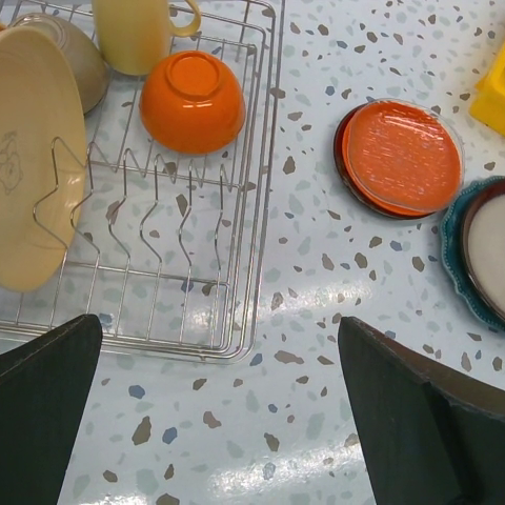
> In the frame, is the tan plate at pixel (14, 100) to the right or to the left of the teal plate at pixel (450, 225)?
left
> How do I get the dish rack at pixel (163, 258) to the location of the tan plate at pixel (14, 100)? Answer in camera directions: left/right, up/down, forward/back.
0.091 m to the left, 0.120 m up, 0.123 m back
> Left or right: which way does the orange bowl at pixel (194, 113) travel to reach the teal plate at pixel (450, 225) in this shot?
right
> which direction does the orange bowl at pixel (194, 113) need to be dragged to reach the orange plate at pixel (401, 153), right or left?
right
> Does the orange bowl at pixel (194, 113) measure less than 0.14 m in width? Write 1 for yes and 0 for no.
1
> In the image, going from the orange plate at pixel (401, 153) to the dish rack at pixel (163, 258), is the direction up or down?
down
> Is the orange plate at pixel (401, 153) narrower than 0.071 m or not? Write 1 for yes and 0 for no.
0
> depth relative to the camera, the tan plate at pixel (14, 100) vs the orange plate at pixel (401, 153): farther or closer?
closer
